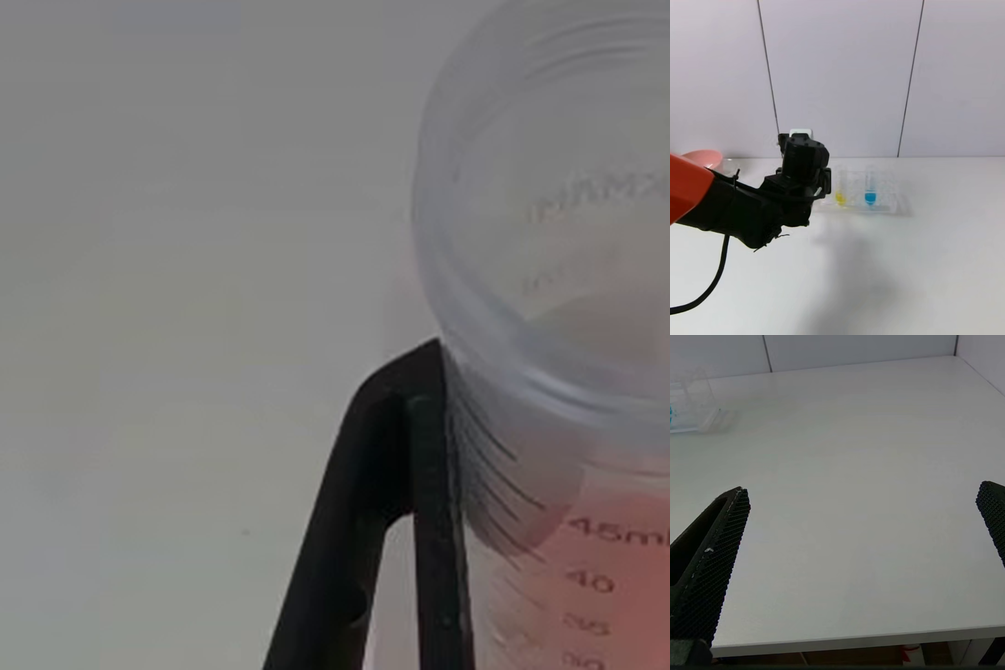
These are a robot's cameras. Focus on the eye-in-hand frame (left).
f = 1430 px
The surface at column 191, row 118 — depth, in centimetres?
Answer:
32.5
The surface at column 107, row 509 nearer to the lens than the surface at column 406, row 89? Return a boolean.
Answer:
true
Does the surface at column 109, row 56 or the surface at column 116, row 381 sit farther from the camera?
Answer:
surface at column 109, row 56
